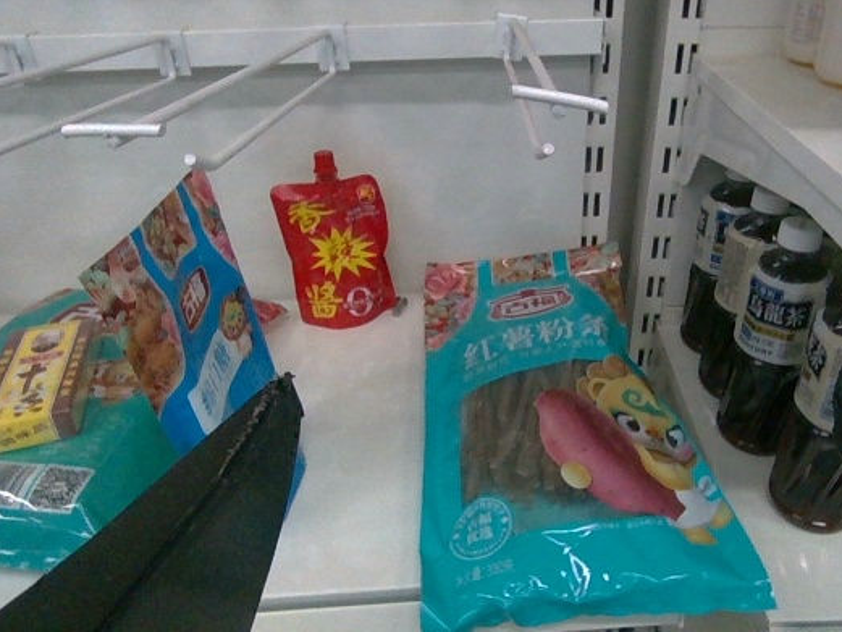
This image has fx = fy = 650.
To center the gripper's aim on the teal noodle packet at (579, 437), which vertical direction in the camera picture? Answer in JSON.

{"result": "down"}

Lateral offset, tool tip to the teal noodle packet at (579, 437) in inches? Answer in JSON. Count right as positive.

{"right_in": 1.8}

Range to the teal noodle packet at (579, 437) in inches? Answer in JSON.

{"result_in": 17.6}

